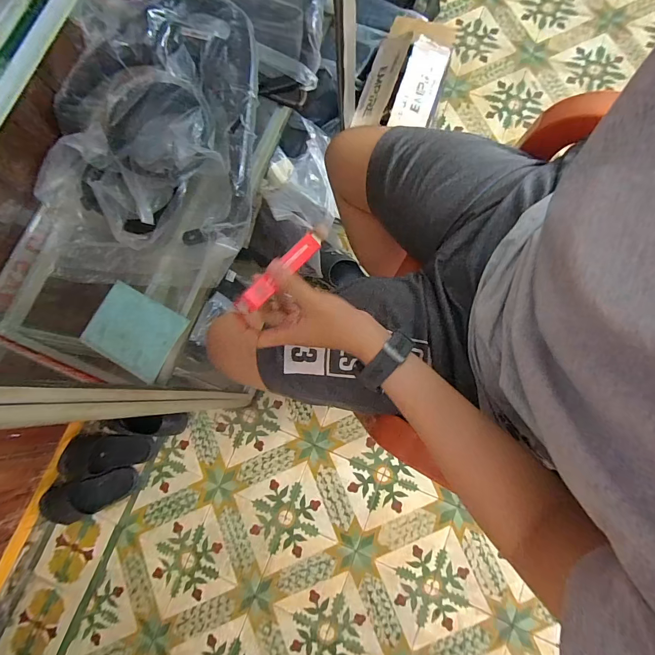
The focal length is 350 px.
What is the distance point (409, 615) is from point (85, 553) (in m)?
0.84

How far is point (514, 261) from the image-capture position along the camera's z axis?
1.293 ft

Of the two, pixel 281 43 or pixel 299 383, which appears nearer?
pixel 299 383

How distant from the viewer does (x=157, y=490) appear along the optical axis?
93.7 cm

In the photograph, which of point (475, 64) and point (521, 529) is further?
point (475, 64)

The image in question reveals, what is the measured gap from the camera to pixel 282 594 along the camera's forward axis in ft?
2.85

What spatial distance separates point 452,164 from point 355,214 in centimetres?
21.5

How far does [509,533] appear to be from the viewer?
279 mm

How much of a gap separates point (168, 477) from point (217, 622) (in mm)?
374

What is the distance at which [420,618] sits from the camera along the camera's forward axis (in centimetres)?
84.6

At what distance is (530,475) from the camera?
0.29 m

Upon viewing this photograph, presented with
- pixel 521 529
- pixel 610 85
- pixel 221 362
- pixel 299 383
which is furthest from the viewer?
pixel 610 85

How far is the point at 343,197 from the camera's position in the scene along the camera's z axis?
0.67 metres

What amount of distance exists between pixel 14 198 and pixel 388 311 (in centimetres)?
69.6

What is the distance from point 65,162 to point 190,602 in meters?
1.02

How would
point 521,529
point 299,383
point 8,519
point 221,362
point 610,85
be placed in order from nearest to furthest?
point 521,529 → point 299,383 → point 221,362 → point 8,519 → point 610,85

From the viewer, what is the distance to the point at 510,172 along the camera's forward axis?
464 millimetres

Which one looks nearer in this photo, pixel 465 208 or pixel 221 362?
pixel 465 208

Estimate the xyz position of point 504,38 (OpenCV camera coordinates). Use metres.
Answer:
(0.578, -0.941, 1.131)

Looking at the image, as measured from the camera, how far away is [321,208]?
35.34 inches

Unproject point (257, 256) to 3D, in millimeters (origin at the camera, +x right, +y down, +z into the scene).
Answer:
(-192, -196, 957)

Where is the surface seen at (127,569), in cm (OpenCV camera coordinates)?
(-51.3, 62.1, 88.9)

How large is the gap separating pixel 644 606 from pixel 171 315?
594 millimetres
